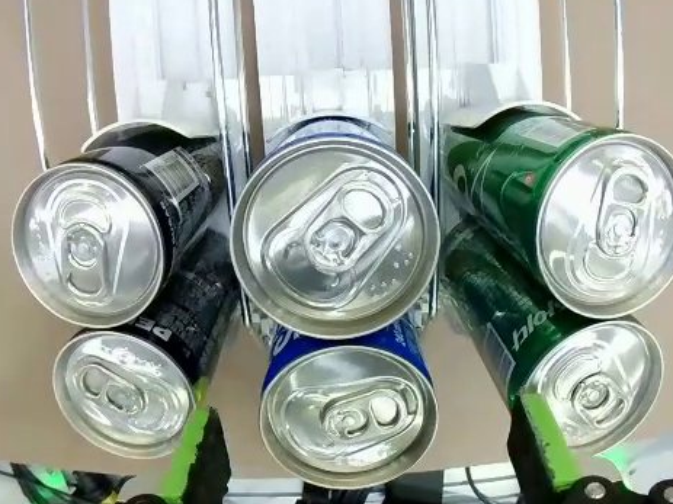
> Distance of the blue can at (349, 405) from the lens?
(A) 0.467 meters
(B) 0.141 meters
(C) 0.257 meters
B
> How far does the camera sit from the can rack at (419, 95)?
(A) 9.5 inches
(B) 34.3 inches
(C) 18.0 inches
A
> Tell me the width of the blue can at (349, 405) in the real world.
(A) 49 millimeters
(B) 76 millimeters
A
